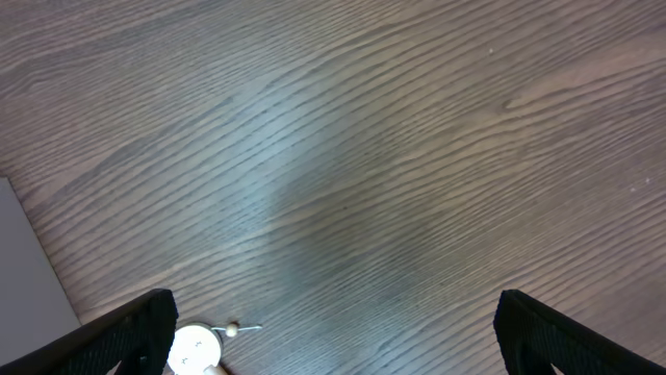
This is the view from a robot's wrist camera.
Operator: Report the depth value at pixel (344,26). Give it in inches.
Robot: 12.8 in.
Operator: Compute the depth of pixel (554,98) in camera coordinates. Give it in inches.
Robot: 13.8 in.
Operator: Could you tell me how far apart pixel (148,161) and pixel (389,64) really are in inches?
Robot: 9.8 in.
Operator: In this picture, how far from the camera is pixel (424,29) in inches?
Robot: 13.1 in.
